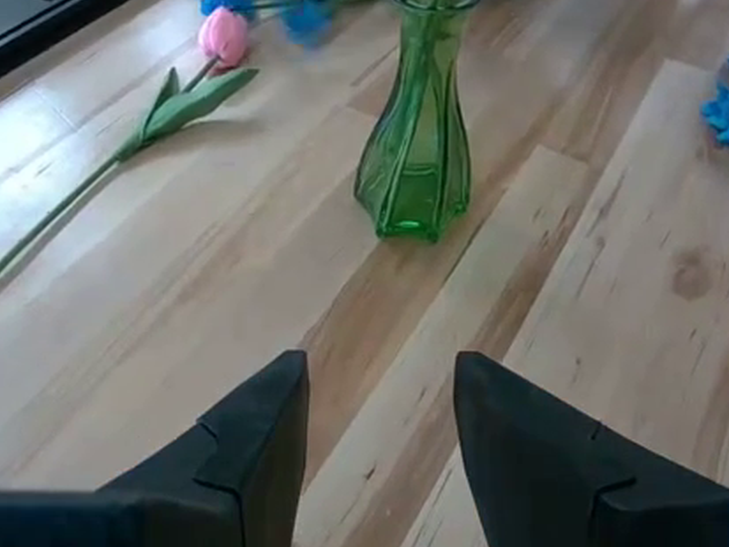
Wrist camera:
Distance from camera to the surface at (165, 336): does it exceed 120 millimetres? Yep
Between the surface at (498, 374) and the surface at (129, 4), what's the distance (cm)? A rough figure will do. Somewhere around 51 centimetres.
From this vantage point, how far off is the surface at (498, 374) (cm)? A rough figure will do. 9 centimetres.
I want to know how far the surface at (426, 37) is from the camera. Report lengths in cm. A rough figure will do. It's roughly 24 centimetres from the lens.
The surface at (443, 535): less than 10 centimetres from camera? Nope
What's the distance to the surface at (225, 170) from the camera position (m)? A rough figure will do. About 0.36 metres from the camera.
